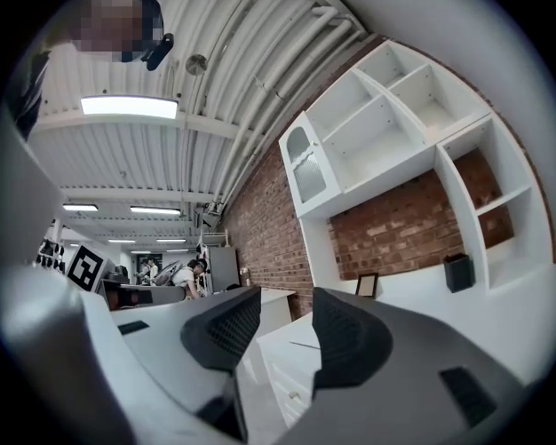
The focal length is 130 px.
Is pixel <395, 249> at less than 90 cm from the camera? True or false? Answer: True
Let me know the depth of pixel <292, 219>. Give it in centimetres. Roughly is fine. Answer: 125
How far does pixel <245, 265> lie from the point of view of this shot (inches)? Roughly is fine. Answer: 85
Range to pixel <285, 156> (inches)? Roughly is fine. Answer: 34
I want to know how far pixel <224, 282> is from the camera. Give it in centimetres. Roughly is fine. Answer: 211
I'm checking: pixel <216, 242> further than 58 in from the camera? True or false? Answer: True
